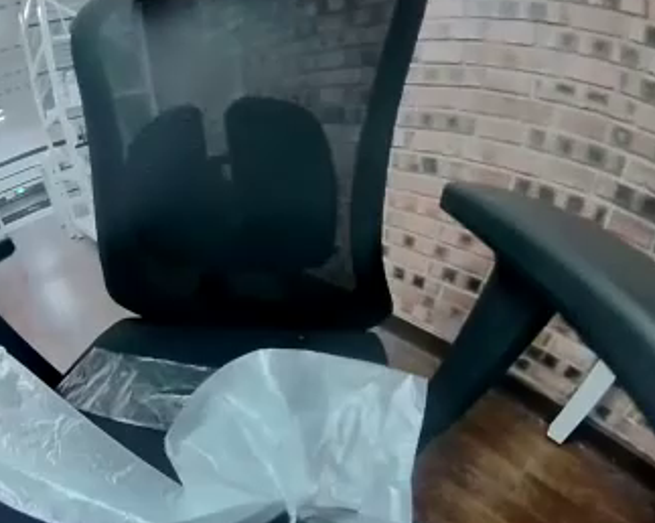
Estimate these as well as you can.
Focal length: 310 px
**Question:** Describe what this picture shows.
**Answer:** A black mesh-backed office chair with clear and whitish plastic on and in front of its seat stands near a brick-patterned wall and a brown wood-look floor.

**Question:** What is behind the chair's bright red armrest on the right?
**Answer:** The armrest on the right is black, not red, and behind it is a brick-patterned wall.

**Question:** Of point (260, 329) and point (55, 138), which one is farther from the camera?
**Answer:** Point (55, 138) is further away.

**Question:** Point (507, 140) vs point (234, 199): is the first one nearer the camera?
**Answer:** no

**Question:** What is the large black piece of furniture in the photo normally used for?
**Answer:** Sitting on

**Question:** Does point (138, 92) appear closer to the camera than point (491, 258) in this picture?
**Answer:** yes

